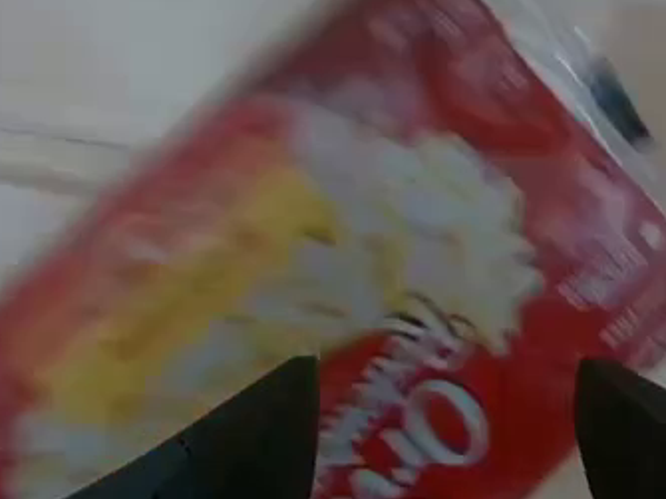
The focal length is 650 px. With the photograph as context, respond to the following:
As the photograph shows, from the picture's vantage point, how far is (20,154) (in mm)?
148

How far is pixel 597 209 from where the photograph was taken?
0.128 metres

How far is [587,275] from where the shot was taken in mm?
127

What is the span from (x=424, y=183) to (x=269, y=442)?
0.068 meters

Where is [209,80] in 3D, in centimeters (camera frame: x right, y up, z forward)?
(-2.7, 3.7, 14.8)

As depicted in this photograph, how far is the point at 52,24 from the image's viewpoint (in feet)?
0.485

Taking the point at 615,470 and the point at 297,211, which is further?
the point at 297,211

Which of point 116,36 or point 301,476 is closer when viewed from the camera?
point 301,476

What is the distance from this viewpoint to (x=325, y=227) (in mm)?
128

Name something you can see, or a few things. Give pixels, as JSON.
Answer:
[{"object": "bag", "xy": [344, 313]}]

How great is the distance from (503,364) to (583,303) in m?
0.022

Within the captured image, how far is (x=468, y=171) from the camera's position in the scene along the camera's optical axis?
0.424ft

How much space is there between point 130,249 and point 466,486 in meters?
0.087

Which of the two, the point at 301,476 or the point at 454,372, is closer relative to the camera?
the point at 301,476

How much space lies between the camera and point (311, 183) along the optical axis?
12.9 centimetres

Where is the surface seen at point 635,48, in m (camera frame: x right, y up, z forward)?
(0.070, 0.046, 0.145)

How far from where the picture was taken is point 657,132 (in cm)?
14.7

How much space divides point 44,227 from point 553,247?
4.29 inches
